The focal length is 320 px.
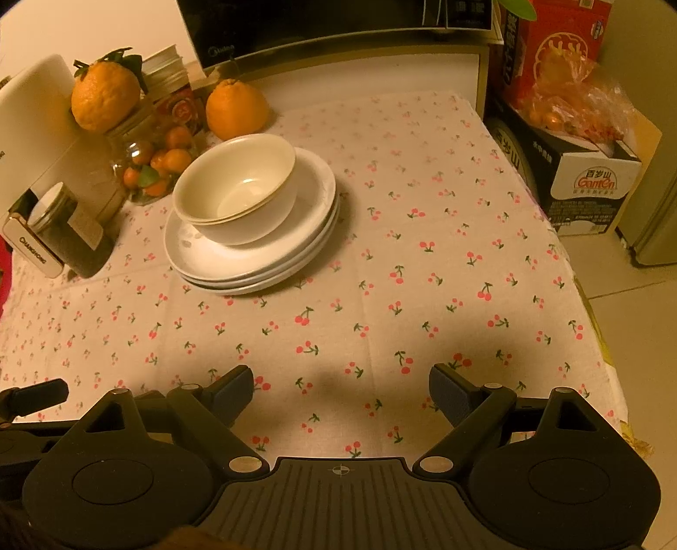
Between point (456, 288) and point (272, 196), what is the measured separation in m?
0.16

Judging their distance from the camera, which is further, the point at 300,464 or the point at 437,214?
the point at 437,214

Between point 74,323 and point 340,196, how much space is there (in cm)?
35.6

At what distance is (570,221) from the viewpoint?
1.929 ft

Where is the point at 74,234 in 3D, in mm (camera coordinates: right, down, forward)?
(-323, -55, 301)

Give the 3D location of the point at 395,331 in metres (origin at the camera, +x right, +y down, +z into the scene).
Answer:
(0.043, 0.043, 0.243)

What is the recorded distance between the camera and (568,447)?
50 mm

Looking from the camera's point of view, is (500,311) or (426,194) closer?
(500,311)

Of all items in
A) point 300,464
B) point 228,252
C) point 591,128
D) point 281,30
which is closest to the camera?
point 300,464

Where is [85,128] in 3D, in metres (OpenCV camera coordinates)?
(-0.318, -0.190, 0.289)

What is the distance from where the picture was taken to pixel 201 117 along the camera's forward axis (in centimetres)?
46.2

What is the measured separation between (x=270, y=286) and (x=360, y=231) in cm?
9.8

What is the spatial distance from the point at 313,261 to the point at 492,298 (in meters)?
0.16

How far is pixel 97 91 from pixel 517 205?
0.49m

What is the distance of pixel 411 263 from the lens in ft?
0.91

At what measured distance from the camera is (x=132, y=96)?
304mm

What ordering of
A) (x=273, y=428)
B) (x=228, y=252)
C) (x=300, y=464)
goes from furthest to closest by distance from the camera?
(x=228, y=252), (x=273, y=428), (x=300, y=464)

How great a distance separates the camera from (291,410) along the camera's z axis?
218 millimetres

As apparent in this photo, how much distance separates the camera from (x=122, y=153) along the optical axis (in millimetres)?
352

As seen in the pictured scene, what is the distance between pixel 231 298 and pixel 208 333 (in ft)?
0.13

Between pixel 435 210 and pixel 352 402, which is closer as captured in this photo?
pixel 352 402

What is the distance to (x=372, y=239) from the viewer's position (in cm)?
29.8

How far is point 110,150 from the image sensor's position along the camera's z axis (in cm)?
34.7
